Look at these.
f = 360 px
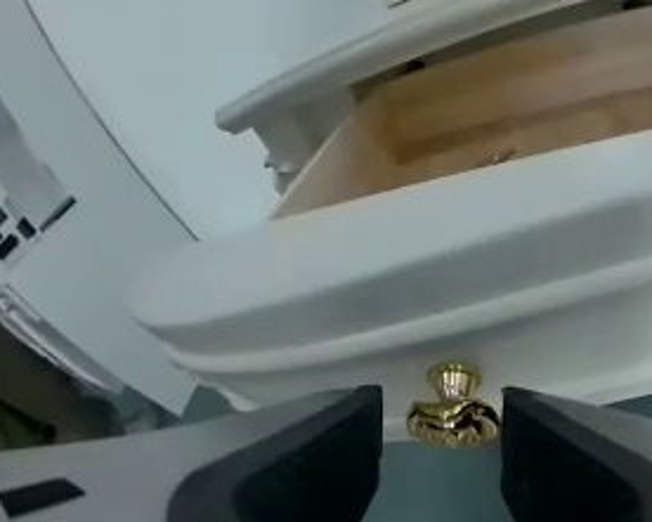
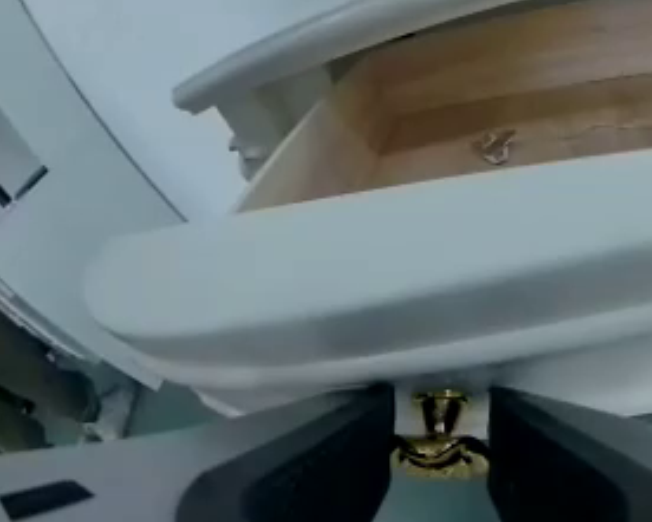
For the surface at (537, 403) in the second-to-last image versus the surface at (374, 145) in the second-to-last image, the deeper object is the surface at (374, 145) in the second-to-last image.
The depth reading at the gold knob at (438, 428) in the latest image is 0.10 meters.
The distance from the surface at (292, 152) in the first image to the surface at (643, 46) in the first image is 0.37 meters.
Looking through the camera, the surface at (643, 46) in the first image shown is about 0.19 meters away.
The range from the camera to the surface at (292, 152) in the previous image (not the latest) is 0.40 meters.
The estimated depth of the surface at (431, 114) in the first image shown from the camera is 0.33 meters.
